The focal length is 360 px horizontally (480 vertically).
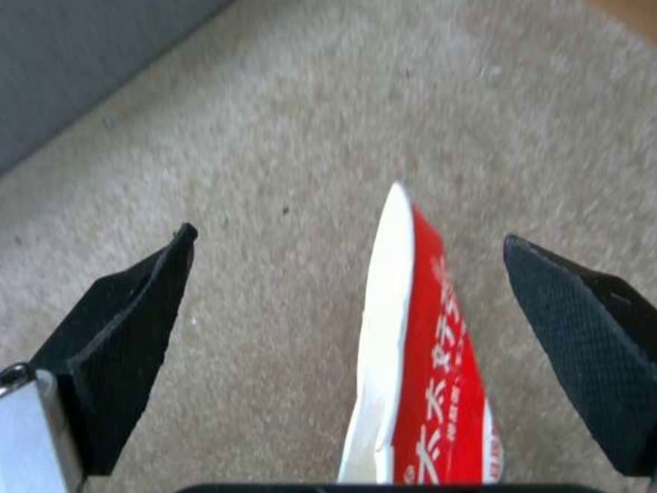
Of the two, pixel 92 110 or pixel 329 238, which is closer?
pixel 329 238

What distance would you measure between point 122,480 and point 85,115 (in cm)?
31.4

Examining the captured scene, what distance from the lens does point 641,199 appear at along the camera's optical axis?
25.4cm

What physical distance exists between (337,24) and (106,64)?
255 mm

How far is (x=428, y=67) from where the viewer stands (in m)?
0.341

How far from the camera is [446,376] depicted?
0.196 meters

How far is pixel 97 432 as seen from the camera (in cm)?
7.1

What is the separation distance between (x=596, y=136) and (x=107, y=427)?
339 millimetres

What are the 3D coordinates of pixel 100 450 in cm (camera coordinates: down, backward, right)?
(3.1, -7.2, -4.7)

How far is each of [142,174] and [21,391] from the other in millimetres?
330

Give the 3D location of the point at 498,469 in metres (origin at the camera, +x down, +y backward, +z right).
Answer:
(0.094, -0.201, 0.095)

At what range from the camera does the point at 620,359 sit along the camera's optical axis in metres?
0.076

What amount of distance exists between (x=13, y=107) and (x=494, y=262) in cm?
46.6

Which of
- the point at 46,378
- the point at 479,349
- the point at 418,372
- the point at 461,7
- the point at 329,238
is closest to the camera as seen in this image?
the point at 46,378

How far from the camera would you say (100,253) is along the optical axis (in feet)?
1.078

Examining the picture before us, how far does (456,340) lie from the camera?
8.01 inches

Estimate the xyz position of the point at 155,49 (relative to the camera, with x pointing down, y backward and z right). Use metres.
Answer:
(-0.171, -0.415, -0.200)

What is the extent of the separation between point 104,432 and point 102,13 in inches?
15.82

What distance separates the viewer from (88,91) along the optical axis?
1.295 feet

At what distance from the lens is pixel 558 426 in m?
0.216

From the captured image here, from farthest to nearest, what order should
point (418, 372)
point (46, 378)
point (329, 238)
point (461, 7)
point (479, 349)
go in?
point (461, 7)
point (329, 238)
point (479, 349)
point (418, 372)
point (46, 378)

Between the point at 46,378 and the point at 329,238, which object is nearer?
the point at 46,378

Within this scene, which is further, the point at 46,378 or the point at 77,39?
the point at 77,39
